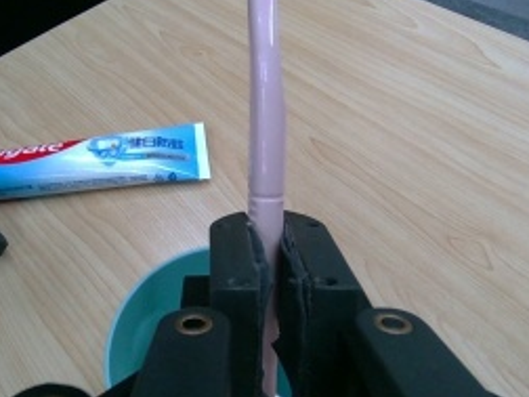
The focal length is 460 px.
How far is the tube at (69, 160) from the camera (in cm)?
35.5
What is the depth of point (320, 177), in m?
0.335
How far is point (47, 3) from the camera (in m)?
0.668
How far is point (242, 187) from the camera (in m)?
0.338
